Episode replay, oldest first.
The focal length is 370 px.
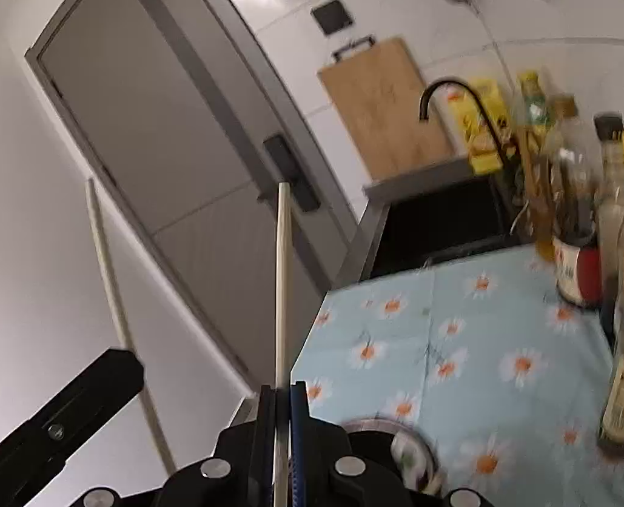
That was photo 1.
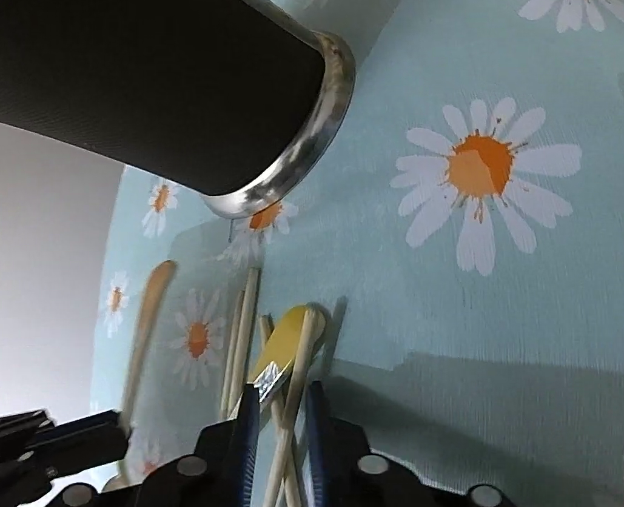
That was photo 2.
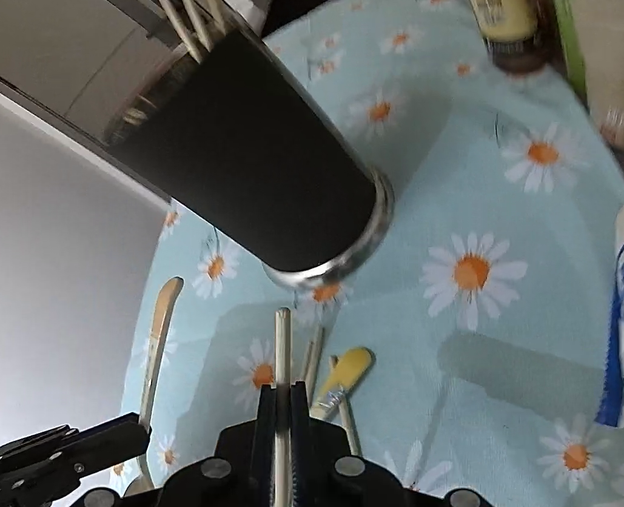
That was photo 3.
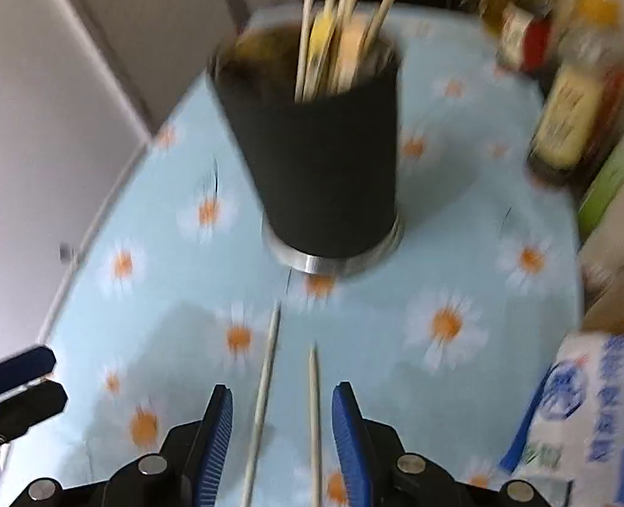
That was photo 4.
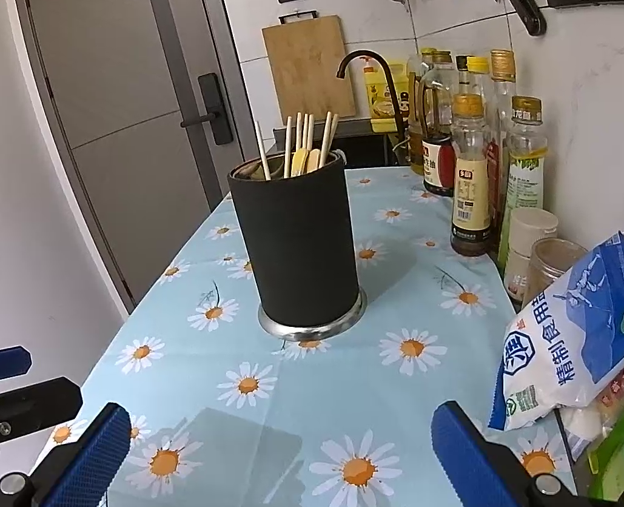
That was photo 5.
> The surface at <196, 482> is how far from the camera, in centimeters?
~23 centimetres
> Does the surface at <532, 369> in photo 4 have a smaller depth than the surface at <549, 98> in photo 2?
no
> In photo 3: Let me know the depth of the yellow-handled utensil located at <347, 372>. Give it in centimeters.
~21 centimetres
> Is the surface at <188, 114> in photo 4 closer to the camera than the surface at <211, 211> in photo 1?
yes
